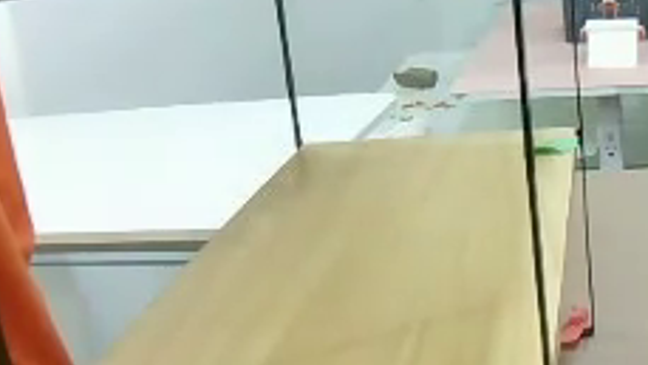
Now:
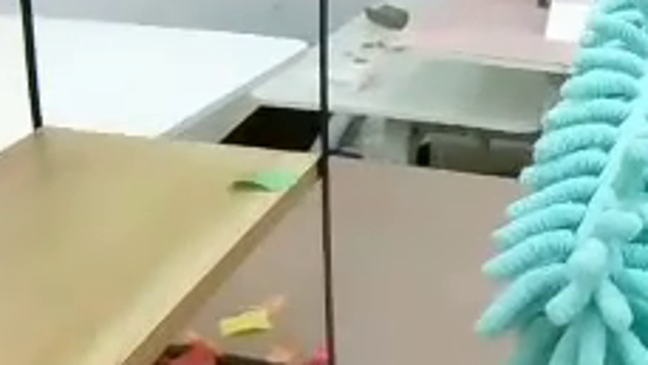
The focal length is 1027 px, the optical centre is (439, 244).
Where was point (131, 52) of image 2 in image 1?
[229, 123]
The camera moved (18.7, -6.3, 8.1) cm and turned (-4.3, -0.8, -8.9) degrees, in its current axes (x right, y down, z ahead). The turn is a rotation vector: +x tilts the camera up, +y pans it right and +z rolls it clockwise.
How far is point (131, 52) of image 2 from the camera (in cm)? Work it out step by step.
In image 1: (229, 123)
Lens distortion: too large to triangulate
Estimated depth ≈ 140.5 cm
